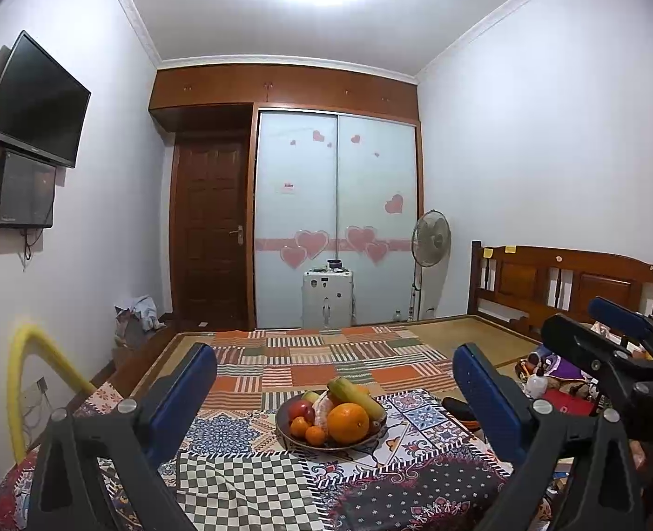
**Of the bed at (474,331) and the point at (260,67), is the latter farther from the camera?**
yep

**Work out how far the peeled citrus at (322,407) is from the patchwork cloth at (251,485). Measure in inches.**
approx 7.1 in

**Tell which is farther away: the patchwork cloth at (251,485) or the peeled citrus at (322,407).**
It would be the peeled citrus.

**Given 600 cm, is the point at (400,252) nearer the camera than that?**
yep

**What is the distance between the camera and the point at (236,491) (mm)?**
The camera is 274 mm from the point at (236,491).

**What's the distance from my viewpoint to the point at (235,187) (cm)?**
Somewhere near 275.0 cm.

